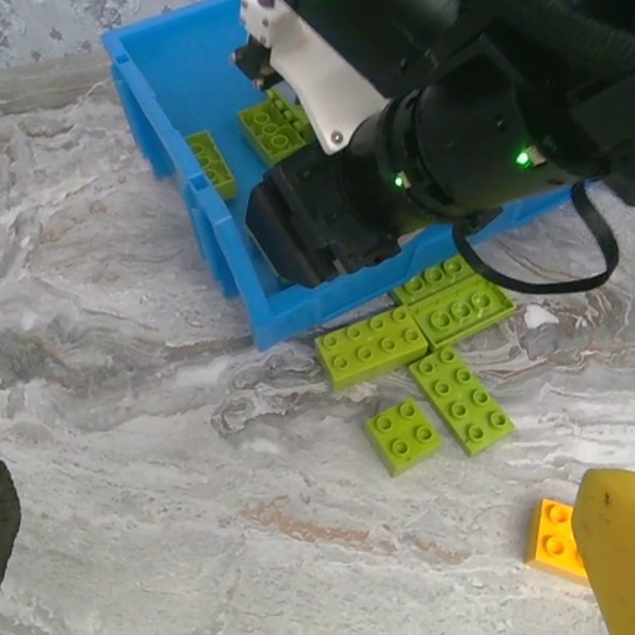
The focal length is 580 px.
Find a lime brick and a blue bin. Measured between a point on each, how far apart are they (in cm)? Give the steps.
Lime brick: pixel (475, 419), depth ≈ 33.8 cm
Blue bin: pixel (177, 79), depth ≈ 44.5 cm
Gap across the image ≈ 30.9 cm
Depth gap = 44.5 − 33.8 = 10.7 cm
Total distance = √(gap across the image² + depth gap²) = √(30.9² + 10.7²) = 32.7 cm
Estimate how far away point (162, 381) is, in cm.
37.3
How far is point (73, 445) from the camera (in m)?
0.352
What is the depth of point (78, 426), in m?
0.360
